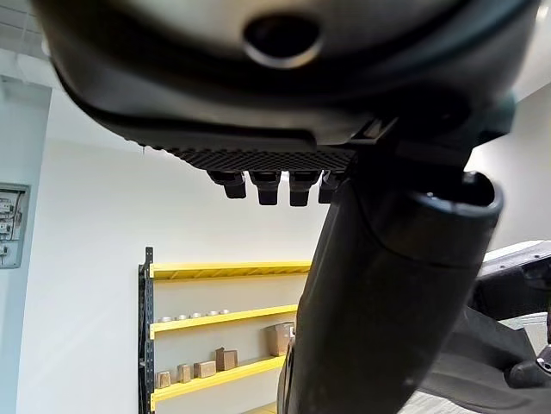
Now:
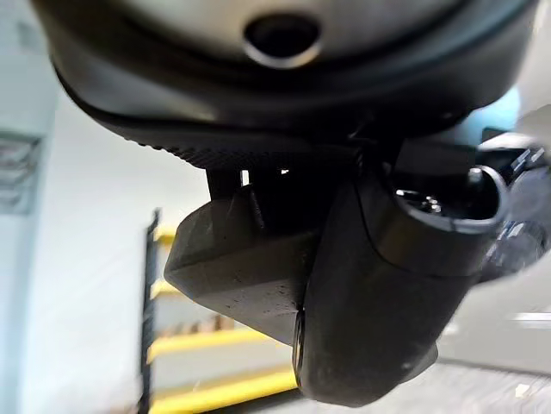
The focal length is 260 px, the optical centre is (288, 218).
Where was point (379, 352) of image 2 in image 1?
on the gripper
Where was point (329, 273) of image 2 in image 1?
on the gripper
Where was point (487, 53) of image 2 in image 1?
on the gripper
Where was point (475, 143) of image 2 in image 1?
on the gripper
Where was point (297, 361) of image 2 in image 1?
on the gripper
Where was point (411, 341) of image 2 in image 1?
on the gripper
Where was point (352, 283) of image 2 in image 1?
on the gripper
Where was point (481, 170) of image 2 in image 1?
on the gripper
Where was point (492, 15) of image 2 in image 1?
on the gripper
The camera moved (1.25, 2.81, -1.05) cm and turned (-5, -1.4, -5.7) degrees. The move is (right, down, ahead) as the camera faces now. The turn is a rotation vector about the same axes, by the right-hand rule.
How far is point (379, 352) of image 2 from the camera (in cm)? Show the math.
Match in image 1: it moves with the camera, so can't triangulate
Depth by eye ≈ 7.9 cm
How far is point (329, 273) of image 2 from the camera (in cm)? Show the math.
Match in image 1: it moves with the camera, so can't triangulate
Depth by eye ≈ 7.7 cm
